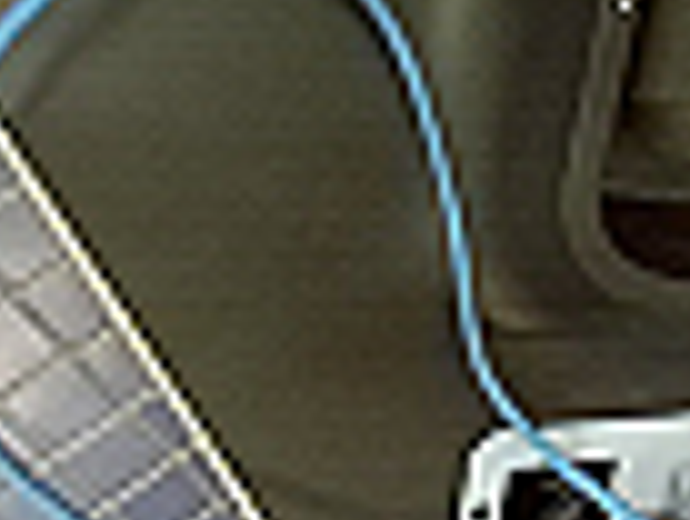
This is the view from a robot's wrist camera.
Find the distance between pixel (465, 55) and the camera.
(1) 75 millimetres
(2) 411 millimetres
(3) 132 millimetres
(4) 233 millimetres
(4) 233 millimetres
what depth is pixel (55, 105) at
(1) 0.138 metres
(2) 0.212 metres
(2) 0.212 metres
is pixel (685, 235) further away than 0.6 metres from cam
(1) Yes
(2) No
(2) No
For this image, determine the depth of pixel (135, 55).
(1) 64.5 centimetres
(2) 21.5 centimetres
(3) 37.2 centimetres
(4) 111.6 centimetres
(2) 21.5 centimetres
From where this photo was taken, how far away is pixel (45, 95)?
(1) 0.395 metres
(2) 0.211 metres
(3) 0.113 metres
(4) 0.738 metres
(2) 0.211 metres
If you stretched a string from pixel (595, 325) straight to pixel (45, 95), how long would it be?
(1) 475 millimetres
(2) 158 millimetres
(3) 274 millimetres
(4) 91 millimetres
(2) 158 millimetres
